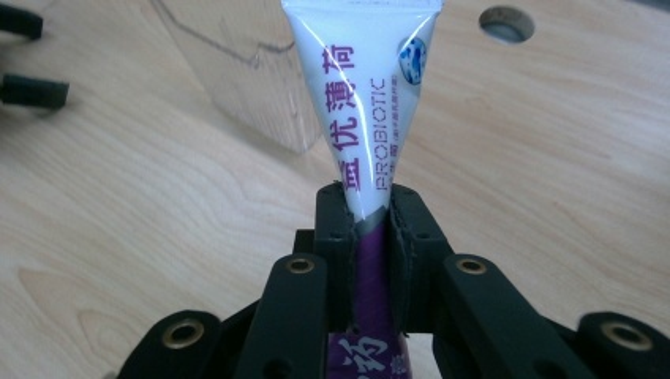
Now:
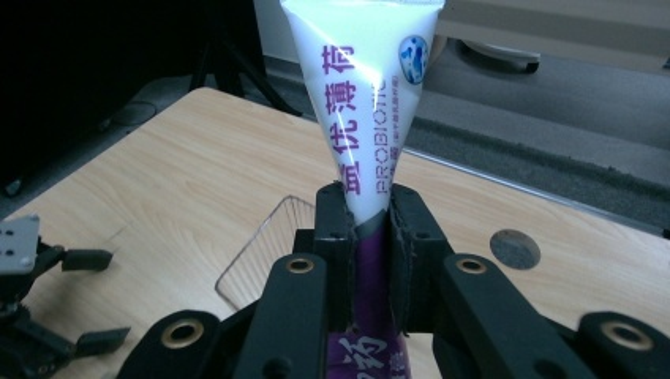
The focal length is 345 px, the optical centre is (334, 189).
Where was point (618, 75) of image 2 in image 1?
out of view
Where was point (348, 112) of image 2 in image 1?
moved
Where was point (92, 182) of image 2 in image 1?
out of view
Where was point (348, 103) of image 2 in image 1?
moved
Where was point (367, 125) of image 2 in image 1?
moved
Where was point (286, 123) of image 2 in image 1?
out of view
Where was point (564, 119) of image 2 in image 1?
out of view
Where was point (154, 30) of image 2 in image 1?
out of view
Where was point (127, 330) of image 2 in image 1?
[65, 87]
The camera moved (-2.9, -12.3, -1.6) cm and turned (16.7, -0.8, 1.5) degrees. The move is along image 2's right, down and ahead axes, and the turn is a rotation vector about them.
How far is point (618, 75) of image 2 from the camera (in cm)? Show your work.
Same point in image 1: out of view, so can't triangulate
Estimated depth: about 156.8 cm
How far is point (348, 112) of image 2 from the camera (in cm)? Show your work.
Same point in image 1: it moved, so can't triangulate
Estimated depth: about 8.1 cm
